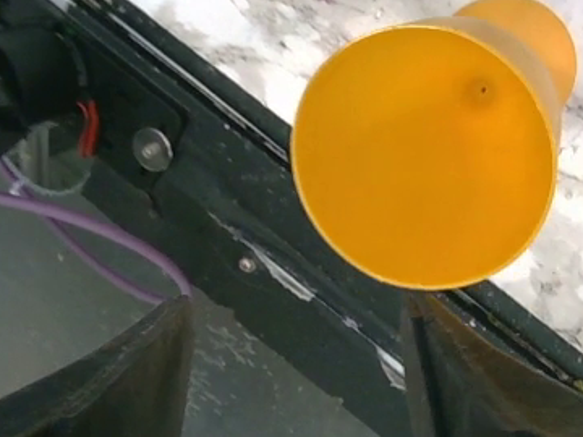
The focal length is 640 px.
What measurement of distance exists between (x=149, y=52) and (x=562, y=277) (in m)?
0.29

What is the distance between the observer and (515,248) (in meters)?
0.19

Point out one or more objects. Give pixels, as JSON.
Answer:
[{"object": "orange wine glass", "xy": [425, 151]}]

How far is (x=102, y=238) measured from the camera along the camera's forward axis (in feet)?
1.61

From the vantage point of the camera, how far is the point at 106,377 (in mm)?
97

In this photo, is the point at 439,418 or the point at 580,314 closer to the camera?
the point at 439,418

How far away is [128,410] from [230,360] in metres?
0.39

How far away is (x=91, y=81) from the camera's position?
431 mm

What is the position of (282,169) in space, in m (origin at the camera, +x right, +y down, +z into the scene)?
(-0.005, -0.031, 0.406)

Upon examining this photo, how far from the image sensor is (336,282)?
41.9 centimetres

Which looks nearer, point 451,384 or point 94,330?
point 451,384

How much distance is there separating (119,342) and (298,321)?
33.3 cm

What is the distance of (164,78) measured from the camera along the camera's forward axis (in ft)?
1.37

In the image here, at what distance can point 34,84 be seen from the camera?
38.9 centimetres

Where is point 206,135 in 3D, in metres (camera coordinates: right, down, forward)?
(-0.055, -0.054, 0.420)

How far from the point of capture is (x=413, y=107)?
0.755ft

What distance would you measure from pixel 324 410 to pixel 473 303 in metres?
0.15

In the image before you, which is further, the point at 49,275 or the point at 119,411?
the point at 49,275
